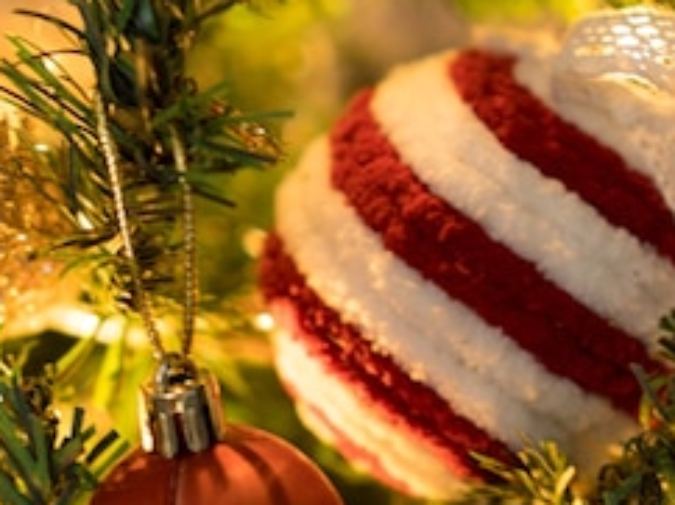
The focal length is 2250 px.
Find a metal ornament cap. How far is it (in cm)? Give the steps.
Location: (179, 408)
Opposite edges: (179, 453), (182, 355)
Span in the image = √((182 - 179)² + (453 - 355)²) = 98 px
Physical span ≈ 1.4 cm
Distance = focal length × physical span / span in the image = 2250 × 1.4 / 98 = 32.1 cm
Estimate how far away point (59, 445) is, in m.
0.33
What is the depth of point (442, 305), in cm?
34.0
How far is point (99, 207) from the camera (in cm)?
32.7
